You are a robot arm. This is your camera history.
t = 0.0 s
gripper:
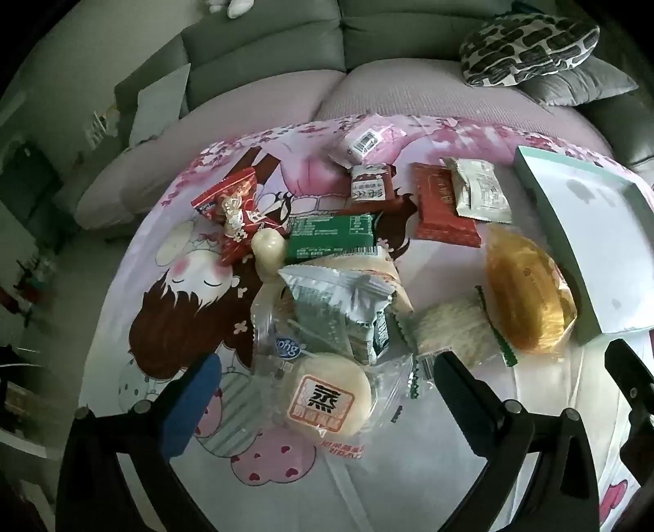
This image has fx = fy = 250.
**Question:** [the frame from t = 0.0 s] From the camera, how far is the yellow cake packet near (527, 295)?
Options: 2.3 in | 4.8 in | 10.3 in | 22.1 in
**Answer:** 4.8 in

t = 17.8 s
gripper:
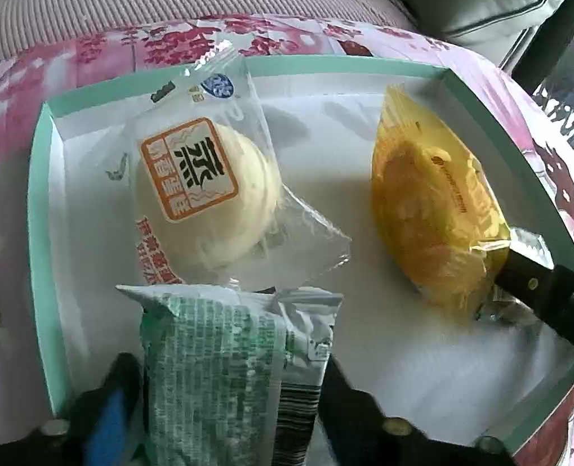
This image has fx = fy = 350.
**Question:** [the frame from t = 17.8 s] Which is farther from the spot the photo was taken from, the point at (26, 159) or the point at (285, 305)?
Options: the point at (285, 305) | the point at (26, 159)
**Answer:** the point at (26, 159)

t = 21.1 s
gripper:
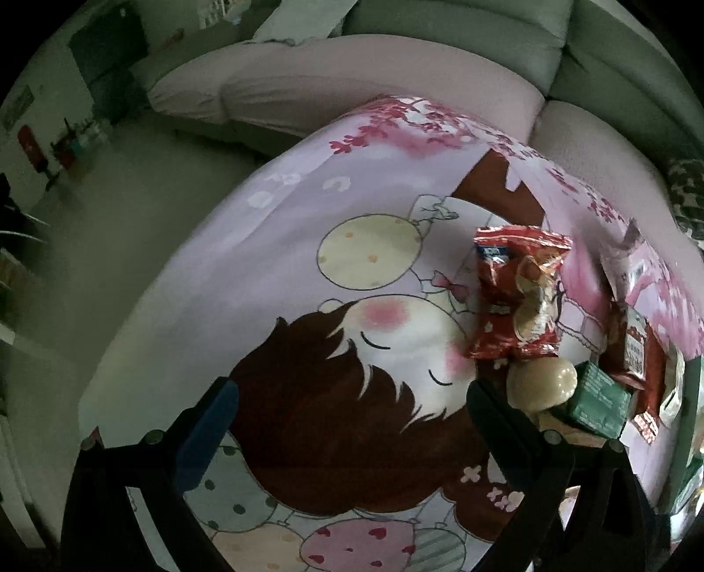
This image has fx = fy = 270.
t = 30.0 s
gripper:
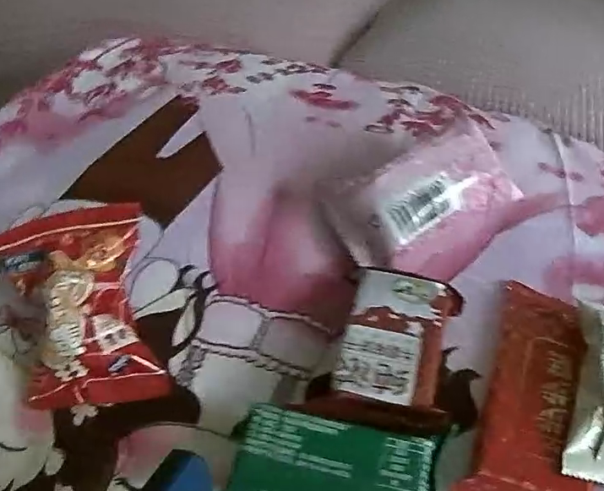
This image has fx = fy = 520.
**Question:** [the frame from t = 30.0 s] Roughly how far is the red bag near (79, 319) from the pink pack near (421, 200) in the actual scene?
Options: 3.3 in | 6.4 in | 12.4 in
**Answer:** 6.4 in

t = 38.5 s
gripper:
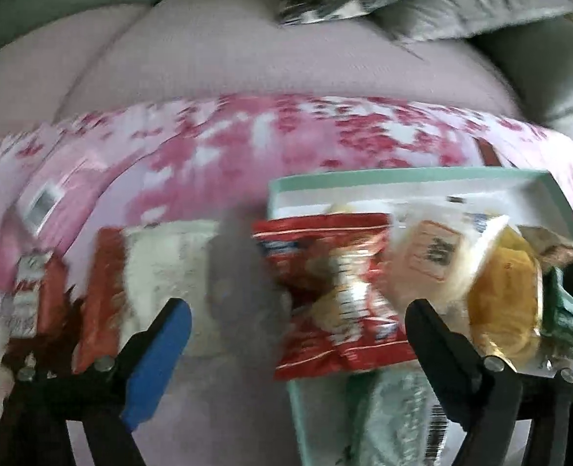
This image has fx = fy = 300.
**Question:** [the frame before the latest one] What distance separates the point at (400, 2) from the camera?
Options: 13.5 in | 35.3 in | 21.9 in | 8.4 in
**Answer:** 21.9 in

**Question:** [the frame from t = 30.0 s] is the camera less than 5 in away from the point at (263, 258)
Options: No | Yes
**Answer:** No

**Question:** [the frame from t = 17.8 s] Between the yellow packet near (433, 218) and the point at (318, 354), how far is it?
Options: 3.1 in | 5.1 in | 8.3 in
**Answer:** 3.1 in

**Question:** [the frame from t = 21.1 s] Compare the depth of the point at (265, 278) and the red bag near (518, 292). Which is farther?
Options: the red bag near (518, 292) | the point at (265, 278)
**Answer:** the point at (265, 278)

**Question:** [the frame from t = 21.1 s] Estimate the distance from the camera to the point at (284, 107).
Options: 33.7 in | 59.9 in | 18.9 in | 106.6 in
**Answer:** 18.9 in

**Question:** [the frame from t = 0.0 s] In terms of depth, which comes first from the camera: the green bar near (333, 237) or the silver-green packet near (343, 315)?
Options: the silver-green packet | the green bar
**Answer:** the silver-green packet

